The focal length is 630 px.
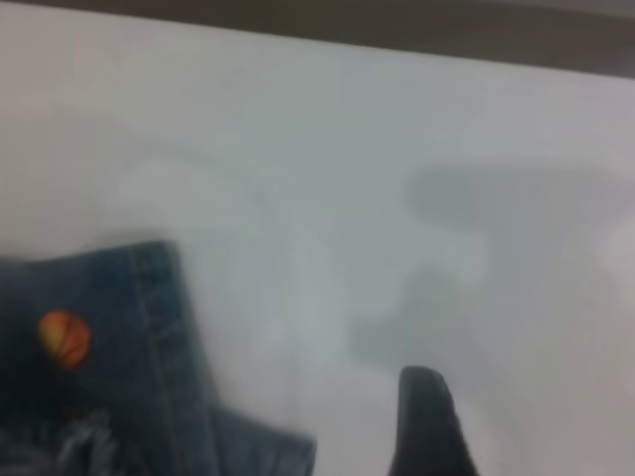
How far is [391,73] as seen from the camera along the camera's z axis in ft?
1.12

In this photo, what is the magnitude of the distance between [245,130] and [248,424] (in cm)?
15.5

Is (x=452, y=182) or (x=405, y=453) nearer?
(x=405, y=453)

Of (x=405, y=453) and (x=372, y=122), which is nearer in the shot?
(x=405, y=453)

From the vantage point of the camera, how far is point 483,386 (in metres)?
0.33

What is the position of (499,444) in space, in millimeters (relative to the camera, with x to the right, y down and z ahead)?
(94, 107, 332)

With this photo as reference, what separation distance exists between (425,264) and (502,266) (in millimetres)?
39

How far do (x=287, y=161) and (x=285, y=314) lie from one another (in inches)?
3.23

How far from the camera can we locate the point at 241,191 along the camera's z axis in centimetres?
34.2

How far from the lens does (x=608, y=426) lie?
1.083 ft

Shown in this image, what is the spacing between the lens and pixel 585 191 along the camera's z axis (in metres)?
0.33

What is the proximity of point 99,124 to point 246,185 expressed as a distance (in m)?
0.09

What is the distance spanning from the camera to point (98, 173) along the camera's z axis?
34.5cm

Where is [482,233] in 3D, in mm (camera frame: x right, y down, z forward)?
(86, -2, 336)

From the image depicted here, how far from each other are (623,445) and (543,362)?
57 mm

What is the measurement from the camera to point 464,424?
1.092ft

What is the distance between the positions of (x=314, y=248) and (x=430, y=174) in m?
0.07

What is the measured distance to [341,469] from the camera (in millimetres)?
334

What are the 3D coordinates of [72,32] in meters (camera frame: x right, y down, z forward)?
(-0.134, -0.113, 0.349)

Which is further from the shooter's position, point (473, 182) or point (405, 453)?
point (473, 182)

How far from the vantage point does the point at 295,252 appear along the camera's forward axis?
33.9 cm
